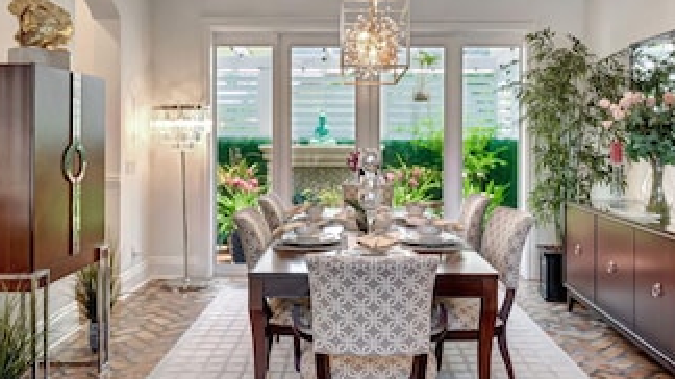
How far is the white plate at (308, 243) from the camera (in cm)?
301.4
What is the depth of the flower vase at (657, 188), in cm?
370.1
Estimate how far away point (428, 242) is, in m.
3.023
